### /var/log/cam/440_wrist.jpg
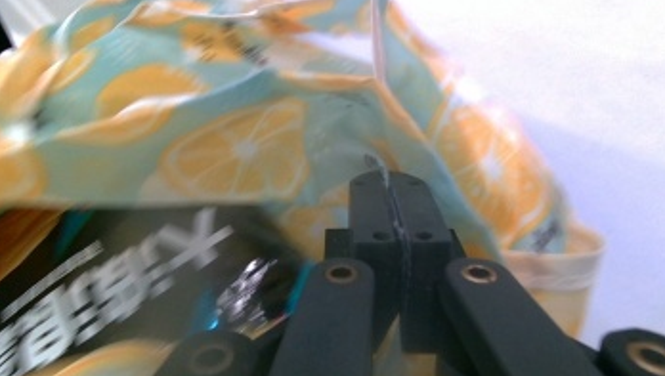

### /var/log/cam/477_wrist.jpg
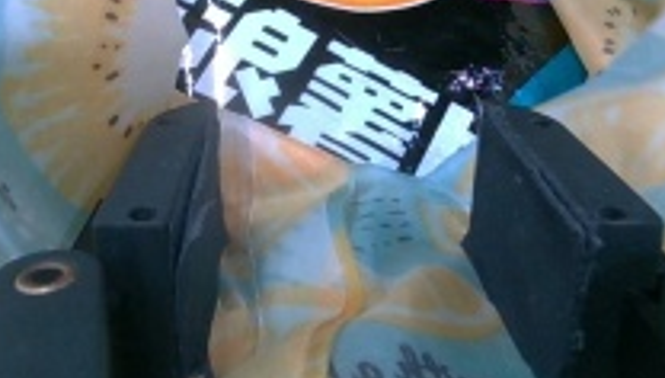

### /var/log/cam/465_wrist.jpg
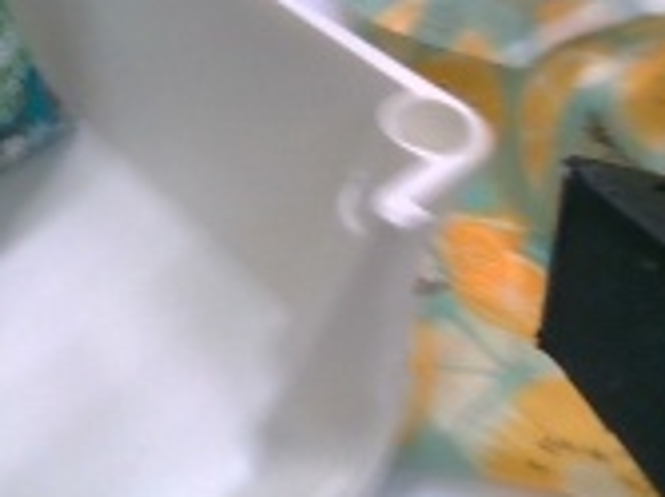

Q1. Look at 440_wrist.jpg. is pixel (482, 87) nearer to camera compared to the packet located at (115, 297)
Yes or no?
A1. No

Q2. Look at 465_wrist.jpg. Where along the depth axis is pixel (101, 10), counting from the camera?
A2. Somewhere near 8.7 in.

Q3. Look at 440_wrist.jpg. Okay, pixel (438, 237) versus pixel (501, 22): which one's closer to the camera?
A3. Looks like pixel (438, 237).

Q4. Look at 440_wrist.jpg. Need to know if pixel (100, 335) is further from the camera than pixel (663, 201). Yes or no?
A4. No

